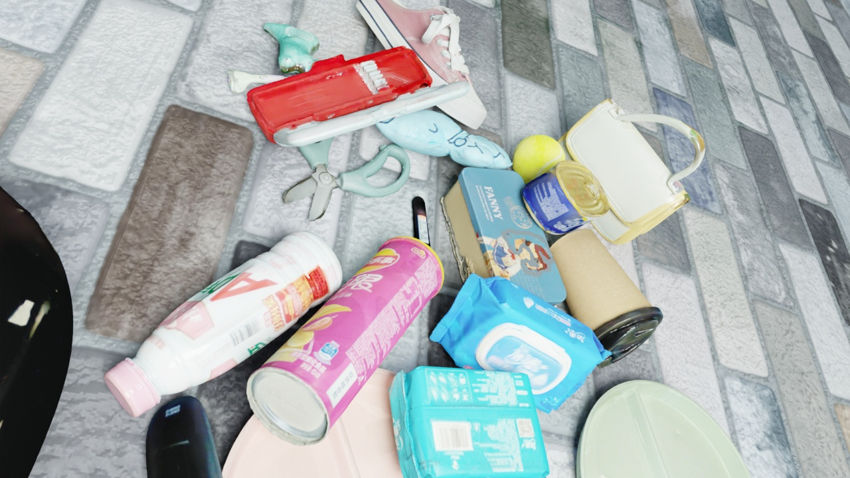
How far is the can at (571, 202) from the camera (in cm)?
70.3
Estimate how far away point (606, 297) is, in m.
0.634
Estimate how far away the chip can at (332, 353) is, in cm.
51.0
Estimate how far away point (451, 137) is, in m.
0.684
